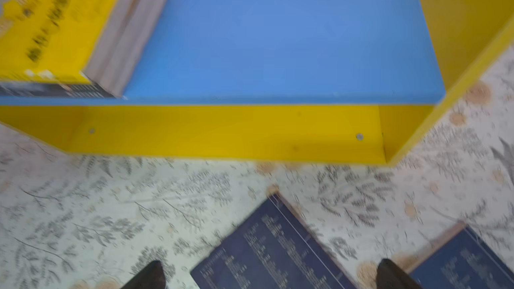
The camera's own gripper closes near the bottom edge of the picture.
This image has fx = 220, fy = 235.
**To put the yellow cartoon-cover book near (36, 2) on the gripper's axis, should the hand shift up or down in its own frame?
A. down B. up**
B.

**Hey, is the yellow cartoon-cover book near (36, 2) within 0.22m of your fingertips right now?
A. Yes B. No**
B.

